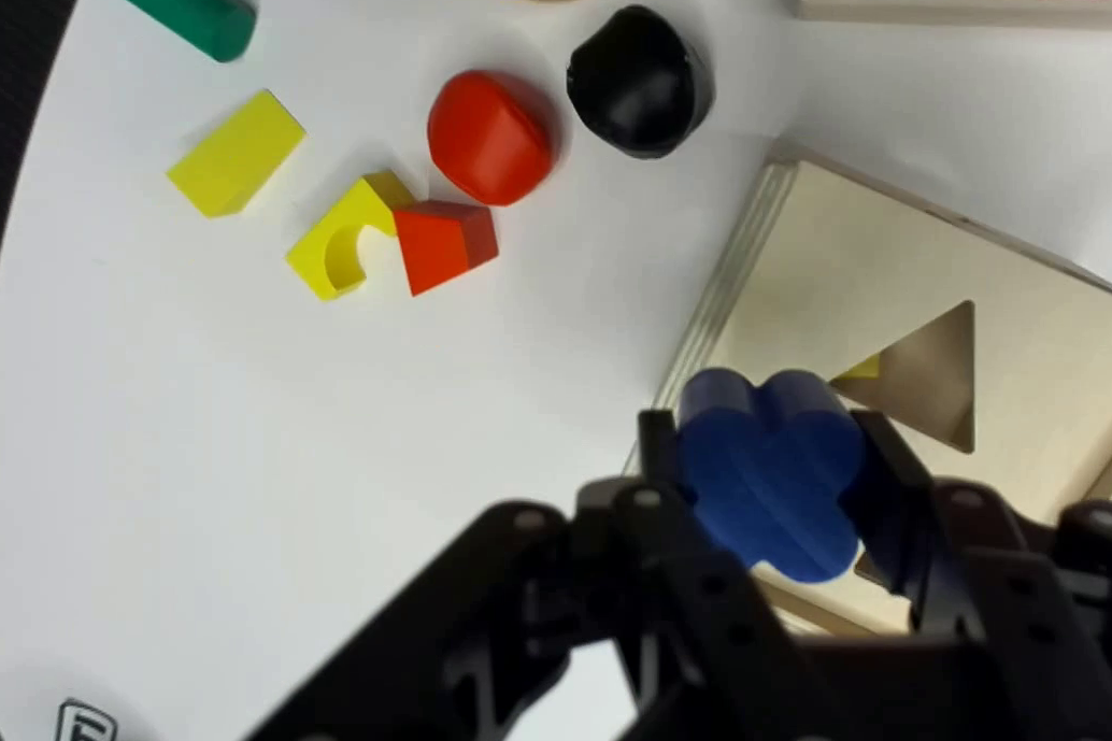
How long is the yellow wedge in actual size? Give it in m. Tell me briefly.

Estimated 0.07 meters.

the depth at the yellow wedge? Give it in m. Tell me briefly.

Roughly 0.39 meters from the viewpoint.

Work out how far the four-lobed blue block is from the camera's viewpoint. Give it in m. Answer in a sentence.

Its depth is about 0.16 meters.

